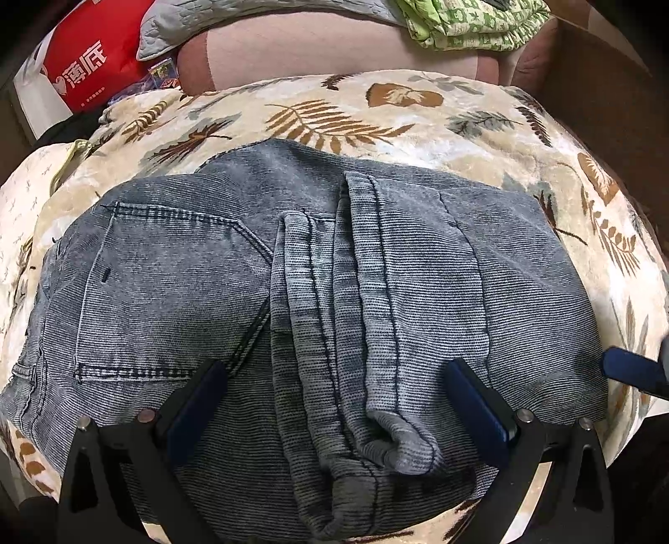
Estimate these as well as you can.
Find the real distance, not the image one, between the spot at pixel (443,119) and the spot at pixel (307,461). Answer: Roughly 36.6 cm.
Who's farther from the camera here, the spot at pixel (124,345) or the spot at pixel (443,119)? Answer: The spot at pixel (443,119).
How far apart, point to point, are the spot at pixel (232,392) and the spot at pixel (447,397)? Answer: Roughly 9.7 cm.
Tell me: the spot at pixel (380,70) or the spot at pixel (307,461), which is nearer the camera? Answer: The spot at pixel (307,461).
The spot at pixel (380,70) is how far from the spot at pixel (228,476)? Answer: Roughly 65.7 cm.
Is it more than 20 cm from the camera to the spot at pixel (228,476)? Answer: Nope.
